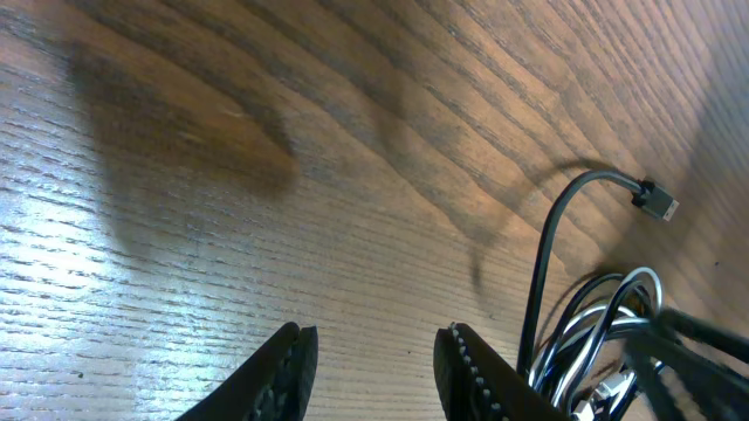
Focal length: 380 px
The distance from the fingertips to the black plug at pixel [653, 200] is 7.9 in.
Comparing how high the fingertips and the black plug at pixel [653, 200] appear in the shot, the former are lower.
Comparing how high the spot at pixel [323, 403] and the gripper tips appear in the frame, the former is lower.
